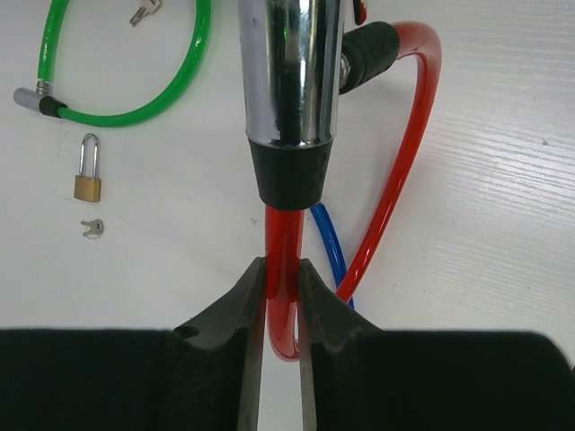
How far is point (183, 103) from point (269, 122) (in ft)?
0.917

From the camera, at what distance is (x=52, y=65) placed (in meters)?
0.387

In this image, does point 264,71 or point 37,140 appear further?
point 37,140

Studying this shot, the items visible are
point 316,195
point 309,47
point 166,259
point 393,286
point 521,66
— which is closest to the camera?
point 309,47

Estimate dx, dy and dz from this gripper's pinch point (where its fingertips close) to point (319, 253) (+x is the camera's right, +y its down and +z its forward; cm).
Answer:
(2.9, 1.0, 15.4)

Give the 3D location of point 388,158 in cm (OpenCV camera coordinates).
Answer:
(7.7, -4.8, 27.2)

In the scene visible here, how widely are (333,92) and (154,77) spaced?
0.313 metres

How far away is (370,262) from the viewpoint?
0.288 metres

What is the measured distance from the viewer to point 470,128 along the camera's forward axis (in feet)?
0.817

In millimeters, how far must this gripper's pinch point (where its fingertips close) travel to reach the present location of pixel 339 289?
146

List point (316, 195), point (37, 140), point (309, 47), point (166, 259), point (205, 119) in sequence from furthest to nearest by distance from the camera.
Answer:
point (37, 140) → point (166, 259) → point (205, 119) → point (316, 195) → point (309, 47)

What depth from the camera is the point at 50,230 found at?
42.3cm

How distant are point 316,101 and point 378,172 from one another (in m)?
0.204

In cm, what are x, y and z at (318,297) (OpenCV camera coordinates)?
(0.8, 2.2, 9.8)

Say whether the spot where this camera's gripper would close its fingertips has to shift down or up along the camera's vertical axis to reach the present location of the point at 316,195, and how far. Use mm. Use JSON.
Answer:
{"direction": "up", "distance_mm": 26}

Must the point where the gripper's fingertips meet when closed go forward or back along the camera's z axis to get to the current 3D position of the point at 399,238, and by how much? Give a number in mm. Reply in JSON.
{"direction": "forward", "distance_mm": 128}

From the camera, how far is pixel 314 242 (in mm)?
303

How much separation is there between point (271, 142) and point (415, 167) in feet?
0.675

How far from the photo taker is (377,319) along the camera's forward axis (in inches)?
11.50

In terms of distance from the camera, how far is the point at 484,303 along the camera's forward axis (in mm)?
261

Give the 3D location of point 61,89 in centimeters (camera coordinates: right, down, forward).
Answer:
(-25.6, -14.7, 38.7)

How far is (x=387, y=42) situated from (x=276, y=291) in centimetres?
9.0

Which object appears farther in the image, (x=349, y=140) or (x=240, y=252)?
(x=240, y=252)

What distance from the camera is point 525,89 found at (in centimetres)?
23.4

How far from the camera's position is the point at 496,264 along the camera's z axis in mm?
254

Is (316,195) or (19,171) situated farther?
(19,171)

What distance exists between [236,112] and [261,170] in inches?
9.34
